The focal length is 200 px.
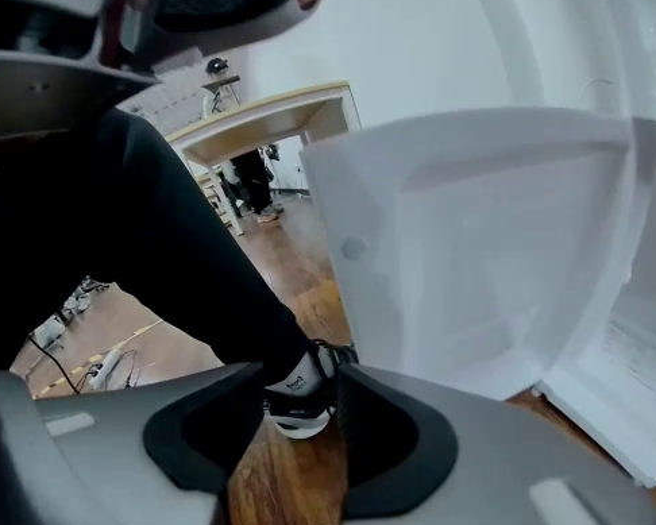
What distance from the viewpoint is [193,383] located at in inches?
2.12

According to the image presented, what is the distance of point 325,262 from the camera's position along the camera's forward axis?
2.816 feet

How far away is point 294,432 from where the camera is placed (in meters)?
0.281

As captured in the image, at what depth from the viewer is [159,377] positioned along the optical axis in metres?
0.429

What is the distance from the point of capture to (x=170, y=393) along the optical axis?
0.045 metres

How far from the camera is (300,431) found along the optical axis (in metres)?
0.280

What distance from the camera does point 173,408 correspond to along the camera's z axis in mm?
40

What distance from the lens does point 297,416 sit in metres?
0.269
